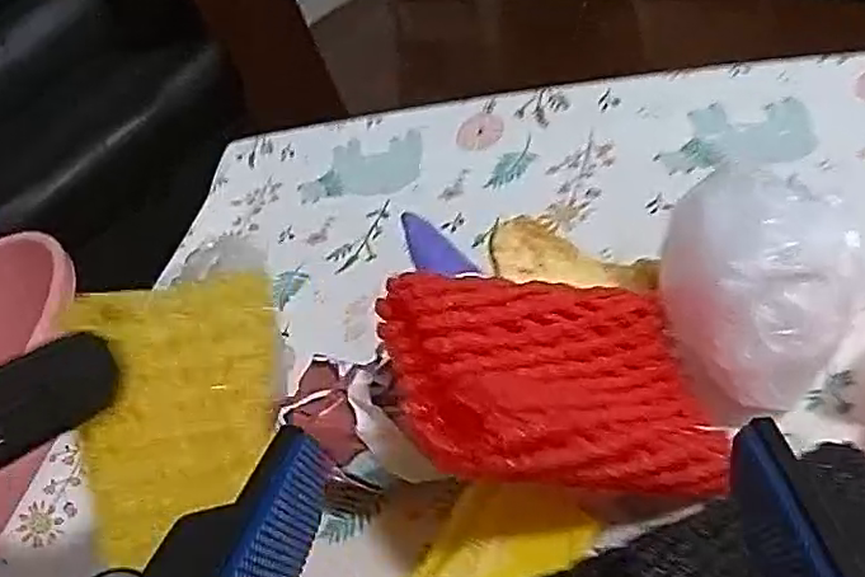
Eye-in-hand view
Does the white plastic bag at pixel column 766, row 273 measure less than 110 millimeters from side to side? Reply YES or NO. YES
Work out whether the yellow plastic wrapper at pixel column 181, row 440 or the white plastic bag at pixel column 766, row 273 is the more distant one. The white plastic bag
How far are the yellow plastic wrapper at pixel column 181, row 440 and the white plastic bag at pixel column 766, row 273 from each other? 14.7 centimeters
